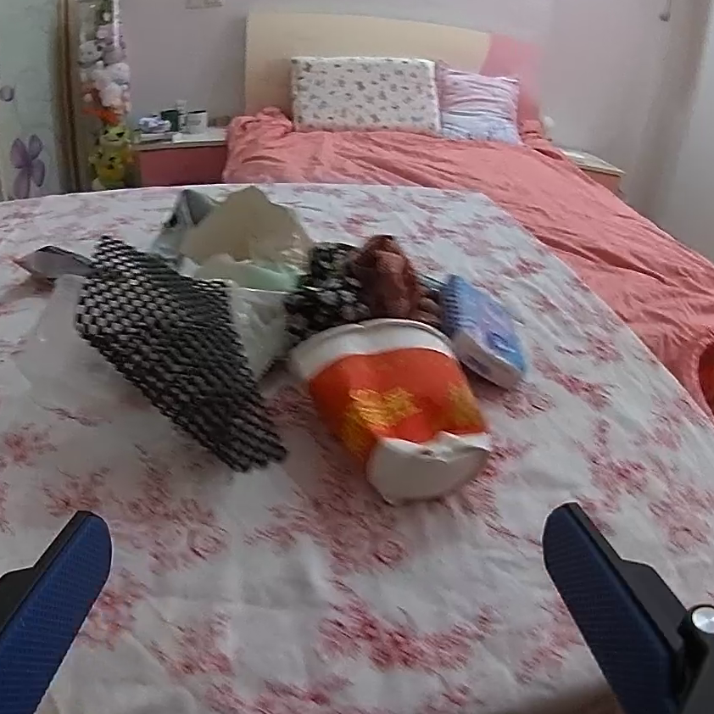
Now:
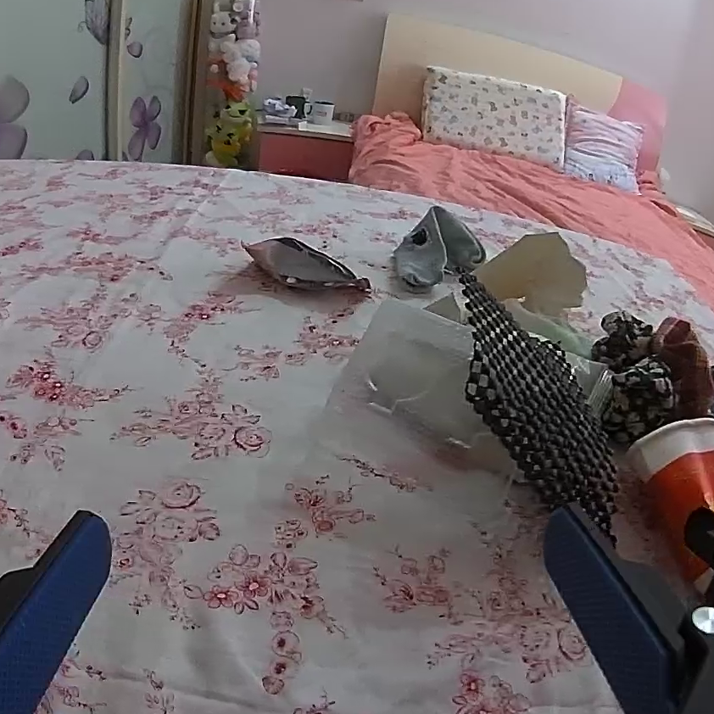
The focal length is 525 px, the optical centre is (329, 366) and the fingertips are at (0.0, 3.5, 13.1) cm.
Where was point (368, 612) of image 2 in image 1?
[33, 517]
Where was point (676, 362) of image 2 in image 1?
[366, 275]
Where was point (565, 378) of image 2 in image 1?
[211, 309]
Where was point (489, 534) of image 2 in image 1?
[149, 453]
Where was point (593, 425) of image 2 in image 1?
[232, 346]
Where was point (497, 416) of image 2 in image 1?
[104, 348]
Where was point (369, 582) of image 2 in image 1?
[39, 495]
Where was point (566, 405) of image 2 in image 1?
[199, 332]
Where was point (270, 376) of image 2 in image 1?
[17, 358]
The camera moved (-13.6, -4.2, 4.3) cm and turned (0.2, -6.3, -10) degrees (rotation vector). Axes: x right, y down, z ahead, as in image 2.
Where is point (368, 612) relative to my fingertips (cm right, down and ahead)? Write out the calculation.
In image 1: (33, 517)
Lens distortion: too large to triangulate
Depth: about 17.5 cm
Right of the camera: about 1.4 cm
Down from the camera: about 8.9 cm
From the fingertips = (right, down, depth) - fingertips = (1.4, 8.9, 17.5) - (0.0, 3.5, 13.1) = (1.4, 5.4, 4.4) cm
Would the fingertips close on that exact spot? no
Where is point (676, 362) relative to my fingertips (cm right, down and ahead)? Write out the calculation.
In image 1: (366, 275)
Lens distortion: too large to triangulate
Depth: about 25.1 cm
Right of the camera: about 19.7 cm
Down from the camera: about -0.2 cm
From the fingertips = (right, down, depth) - fingertips = (19.7, -0.2, 25.1) - (0.0, 3.5, 13.1) = (19.7, -3.7, 12.0) cm
Would the fingertips close on that exact spot? no
